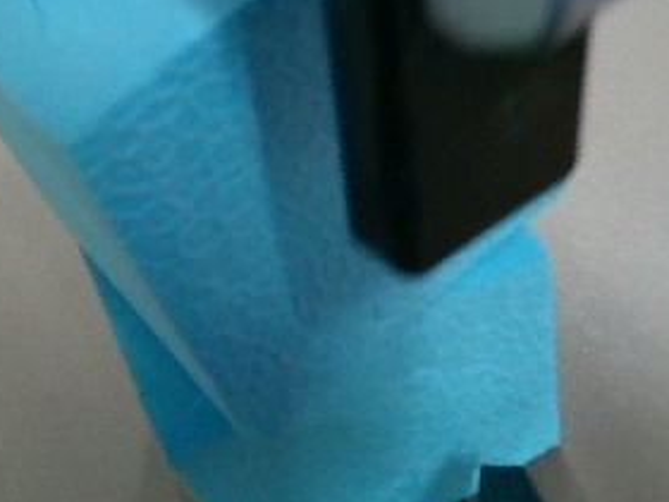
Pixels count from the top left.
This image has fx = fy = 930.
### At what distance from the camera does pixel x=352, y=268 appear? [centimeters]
Roughly 11.1 centimeters.

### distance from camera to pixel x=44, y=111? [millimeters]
83 millimeters, roughly.

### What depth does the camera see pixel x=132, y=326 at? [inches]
The depth is 5.5 inches.

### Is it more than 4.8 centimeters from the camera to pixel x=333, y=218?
Yep.

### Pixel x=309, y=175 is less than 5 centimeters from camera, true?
Nope.

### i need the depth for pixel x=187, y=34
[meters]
0.083 meters, roughly.

